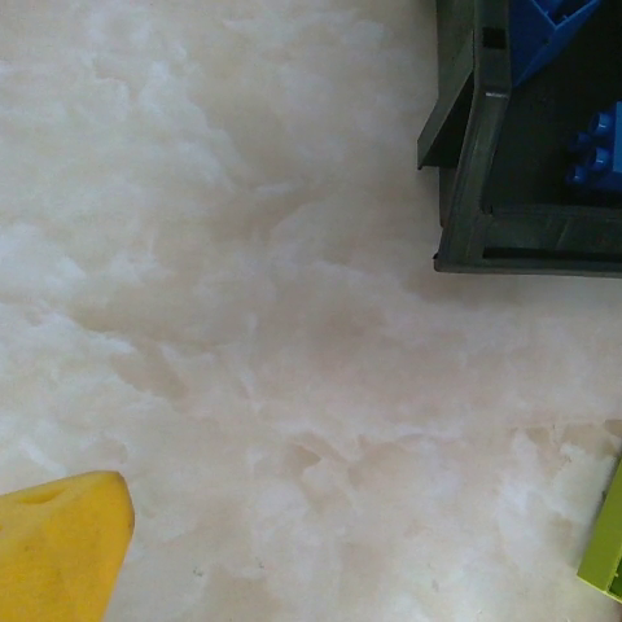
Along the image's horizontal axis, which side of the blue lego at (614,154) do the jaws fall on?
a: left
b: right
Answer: a
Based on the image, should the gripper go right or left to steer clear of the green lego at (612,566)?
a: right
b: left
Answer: b
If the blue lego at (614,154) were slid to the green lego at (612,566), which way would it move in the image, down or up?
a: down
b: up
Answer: a
